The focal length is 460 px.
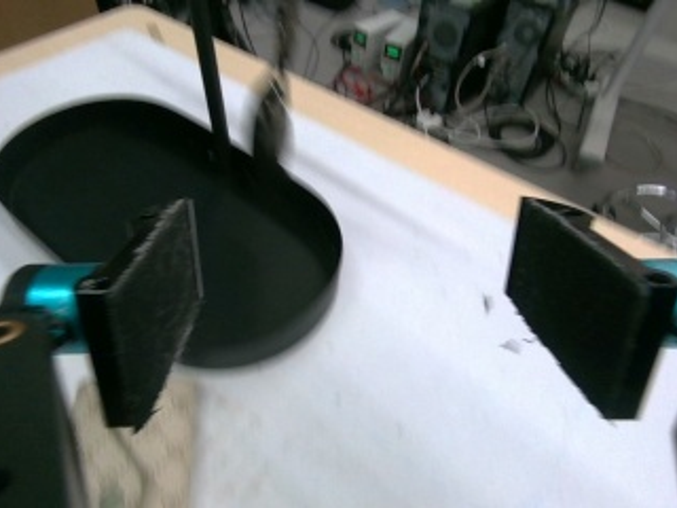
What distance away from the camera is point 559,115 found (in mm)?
1639

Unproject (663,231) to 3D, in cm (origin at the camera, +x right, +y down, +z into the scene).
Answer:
(78.1, -5.4, 113.8)

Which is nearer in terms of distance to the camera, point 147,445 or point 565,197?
point 147,445

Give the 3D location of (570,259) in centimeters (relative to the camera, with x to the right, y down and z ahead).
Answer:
(4.6, 0.1, 9.4)

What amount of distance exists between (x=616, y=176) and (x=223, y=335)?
1.50 m

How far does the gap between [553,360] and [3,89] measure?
553 mm

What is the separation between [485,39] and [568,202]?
586 mm

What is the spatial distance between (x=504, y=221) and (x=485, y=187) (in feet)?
0.17

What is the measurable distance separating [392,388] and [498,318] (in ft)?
0.29

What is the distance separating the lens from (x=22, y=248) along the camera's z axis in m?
0.32

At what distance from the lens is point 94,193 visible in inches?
14.05

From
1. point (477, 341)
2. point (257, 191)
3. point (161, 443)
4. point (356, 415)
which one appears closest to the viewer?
point (161, 443)

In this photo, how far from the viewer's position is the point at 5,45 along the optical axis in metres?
1.51

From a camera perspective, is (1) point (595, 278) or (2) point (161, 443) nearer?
(1) point (595, 278)

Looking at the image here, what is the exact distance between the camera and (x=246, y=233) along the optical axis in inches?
13.28

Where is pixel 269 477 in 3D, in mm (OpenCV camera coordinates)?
(-36, 116, 236)

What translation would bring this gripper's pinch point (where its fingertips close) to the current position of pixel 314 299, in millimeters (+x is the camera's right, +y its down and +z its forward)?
(-19, 23, 184)

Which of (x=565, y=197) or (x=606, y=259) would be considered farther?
(x=565, y=197)

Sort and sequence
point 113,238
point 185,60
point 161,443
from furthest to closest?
point 185,60
point 113,238
point 161,443

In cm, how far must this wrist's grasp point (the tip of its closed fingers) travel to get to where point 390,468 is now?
17.0

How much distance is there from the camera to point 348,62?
181.2cm

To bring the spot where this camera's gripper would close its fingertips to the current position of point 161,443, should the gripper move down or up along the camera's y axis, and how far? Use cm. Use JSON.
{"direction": "down", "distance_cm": 8.7}

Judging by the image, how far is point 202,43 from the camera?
0.947ft

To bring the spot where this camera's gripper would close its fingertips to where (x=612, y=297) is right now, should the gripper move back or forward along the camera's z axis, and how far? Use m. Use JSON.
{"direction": "back", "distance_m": 0.030}

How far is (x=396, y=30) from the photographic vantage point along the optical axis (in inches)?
66.16

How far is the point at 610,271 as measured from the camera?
8.3 centimetres

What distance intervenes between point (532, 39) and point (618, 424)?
1.48m
